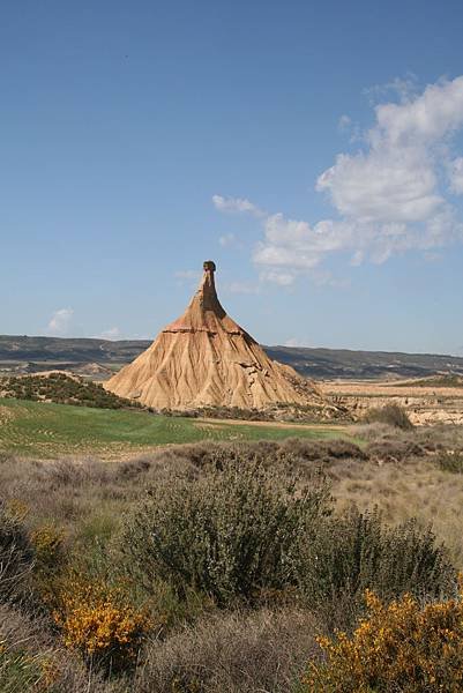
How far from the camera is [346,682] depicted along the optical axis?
3.43 metres

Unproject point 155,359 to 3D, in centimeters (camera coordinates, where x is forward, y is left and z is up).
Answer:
(7231, 888, -155)

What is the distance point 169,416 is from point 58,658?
48.2 metres

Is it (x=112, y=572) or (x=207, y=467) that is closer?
(x=112, y=572)

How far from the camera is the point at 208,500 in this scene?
7.40 metres

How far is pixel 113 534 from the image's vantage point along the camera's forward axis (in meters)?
8.40

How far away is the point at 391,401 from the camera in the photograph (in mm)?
72812

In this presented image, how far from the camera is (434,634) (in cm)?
361

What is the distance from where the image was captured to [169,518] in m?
7.08

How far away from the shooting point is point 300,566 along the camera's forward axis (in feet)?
21.1

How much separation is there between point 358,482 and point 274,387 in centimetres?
4992

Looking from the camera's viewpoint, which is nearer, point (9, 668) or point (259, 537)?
point (9, 668)

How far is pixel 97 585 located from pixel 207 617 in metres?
1.07

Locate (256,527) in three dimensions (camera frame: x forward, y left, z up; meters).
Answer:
(6.91, -0.28, -2.01)

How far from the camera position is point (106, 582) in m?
6.49

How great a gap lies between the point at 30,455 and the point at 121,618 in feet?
72.2

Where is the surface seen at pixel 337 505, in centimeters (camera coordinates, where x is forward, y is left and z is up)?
(1409, -241, -361)

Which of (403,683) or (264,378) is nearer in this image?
(403,683)

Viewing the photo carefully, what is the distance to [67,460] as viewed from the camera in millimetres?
18719

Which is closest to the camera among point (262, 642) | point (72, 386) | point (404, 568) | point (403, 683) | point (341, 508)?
point (403, 683)

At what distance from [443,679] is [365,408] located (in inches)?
2869

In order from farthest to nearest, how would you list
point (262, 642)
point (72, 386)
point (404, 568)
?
point (72, 386) → point (404, 568) → point (262, 642)

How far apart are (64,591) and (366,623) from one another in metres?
3.14
